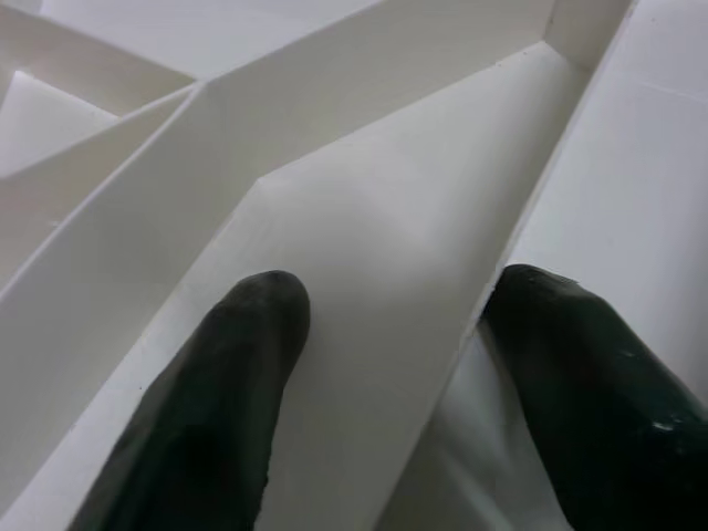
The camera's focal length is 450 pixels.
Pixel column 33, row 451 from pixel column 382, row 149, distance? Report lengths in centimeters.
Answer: 11.2 centimeters
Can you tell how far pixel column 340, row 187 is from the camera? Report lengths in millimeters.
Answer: 128 millimeters
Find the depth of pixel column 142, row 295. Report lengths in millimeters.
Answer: 106 millimeters
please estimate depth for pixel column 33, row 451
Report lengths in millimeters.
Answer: 93 millimeters
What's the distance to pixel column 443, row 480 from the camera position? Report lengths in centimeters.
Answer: 8.6 centimeters
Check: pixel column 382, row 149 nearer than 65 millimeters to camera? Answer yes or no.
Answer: No
